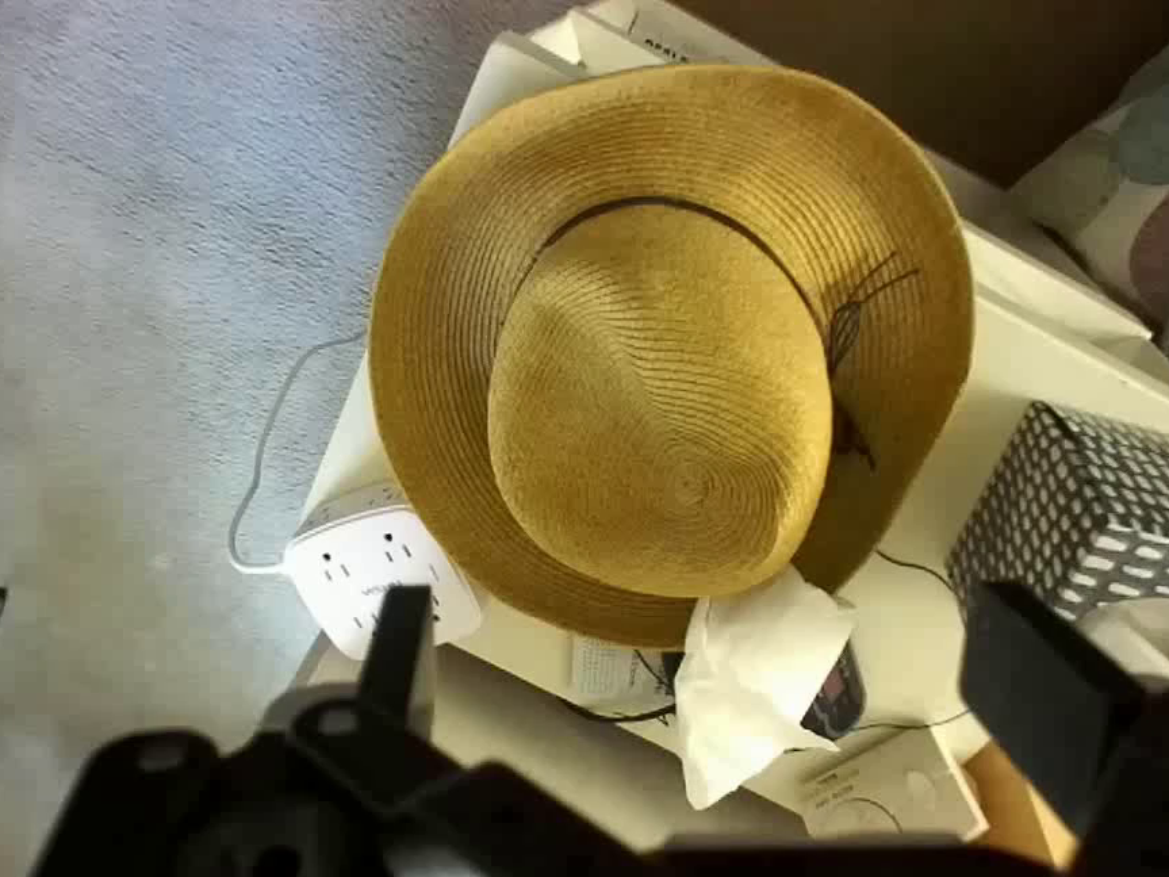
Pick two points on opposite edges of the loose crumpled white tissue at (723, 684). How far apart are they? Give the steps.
True size: about 7.4 cm
Endpoints: (675, 674), (811, 704)
Size in pixels = sqrt((811 - 675)^2 + (704 - 674)^2) = 139 px
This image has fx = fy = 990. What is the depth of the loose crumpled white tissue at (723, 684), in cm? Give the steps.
Distance from the camera = focal length * true size / size in pixels = 990 * 7.4 / 139 = 52.7 cm
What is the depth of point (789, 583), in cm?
51.4
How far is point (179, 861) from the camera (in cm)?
9.5
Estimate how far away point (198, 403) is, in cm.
139.2
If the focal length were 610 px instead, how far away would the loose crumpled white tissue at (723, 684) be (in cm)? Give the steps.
Distance from the camera = focal length * true size / size in pixels = 610 * 7.4 / 139 = 32.5 cm
